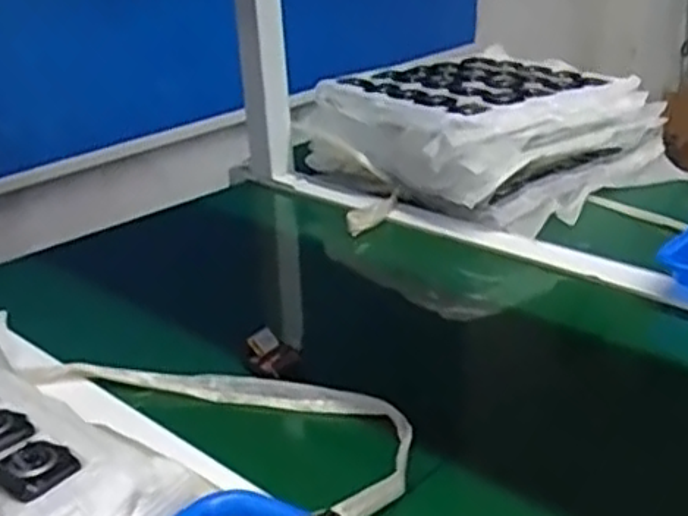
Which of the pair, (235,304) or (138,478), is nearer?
(138,478)

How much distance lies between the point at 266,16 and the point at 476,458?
64.7 cm

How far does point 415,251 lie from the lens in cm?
90.8

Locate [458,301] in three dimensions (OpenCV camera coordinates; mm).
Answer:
(128, 48, 939)

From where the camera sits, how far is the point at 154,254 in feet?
3.250

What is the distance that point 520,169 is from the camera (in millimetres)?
874

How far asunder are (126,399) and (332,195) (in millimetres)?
440

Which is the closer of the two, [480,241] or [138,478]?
[138,478]

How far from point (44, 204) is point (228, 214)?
2.335 feet

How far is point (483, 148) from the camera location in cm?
85.4

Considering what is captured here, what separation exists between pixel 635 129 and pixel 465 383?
426 millimetres

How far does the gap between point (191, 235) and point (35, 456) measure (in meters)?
0.557

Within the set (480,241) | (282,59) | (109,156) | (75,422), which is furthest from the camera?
(109,156)

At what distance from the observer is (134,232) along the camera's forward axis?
1007mm

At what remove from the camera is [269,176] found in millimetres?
1036

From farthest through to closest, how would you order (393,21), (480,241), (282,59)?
(393,21) > (282,59) > (480,241)

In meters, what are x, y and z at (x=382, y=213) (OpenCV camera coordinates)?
(0.041, -0.048, 0.905)

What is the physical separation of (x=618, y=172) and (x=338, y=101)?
334mm

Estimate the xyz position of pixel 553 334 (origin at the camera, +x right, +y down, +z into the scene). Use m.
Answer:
(0.286, 0.105, 1.143)

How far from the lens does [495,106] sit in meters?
0.891

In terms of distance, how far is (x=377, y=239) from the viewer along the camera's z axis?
2.948ft

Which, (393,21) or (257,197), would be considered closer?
(257,197)

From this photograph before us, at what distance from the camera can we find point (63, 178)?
1.583 meters
